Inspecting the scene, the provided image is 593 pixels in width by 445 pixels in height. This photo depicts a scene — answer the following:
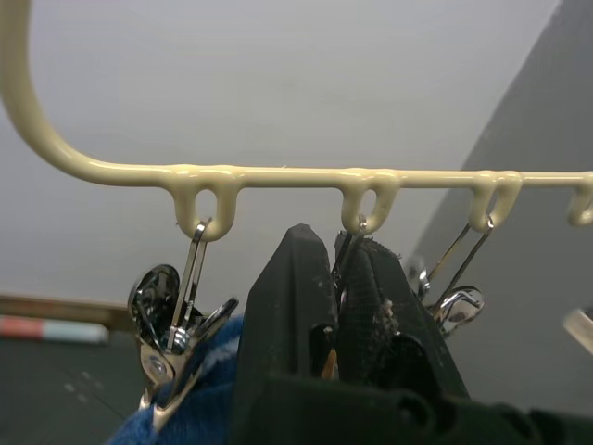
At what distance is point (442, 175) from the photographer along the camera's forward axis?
109mm

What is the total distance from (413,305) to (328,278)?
0.057 ft

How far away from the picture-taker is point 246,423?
0.051 meters

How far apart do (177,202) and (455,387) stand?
7.4 centimetres

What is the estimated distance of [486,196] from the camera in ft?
0.375

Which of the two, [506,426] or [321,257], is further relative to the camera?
[321,257]

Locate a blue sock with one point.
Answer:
(195, 412)

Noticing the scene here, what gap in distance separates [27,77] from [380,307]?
97 millimetres

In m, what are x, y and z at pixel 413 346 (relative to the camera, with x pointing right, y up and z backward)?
(0.021, -0.021, -0.064)

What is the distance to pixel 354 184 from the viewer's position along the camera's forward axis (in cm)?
9.6

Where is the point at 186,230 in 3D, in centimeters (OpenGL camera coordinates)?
(-2.9, -0.1, -10.1)

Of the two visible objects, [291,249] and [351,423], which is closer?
[351,423]

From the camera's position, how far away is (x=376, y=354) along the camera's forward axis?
6.6 cm

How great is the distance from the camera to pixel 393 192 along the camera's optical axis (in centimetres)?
10.0

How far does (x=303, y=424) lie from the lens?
0.152ft

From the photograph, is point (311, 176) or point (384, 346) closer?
point (384, 346)

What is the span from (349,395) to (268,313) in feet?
0.075

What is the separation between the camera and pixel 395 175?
9.9cm
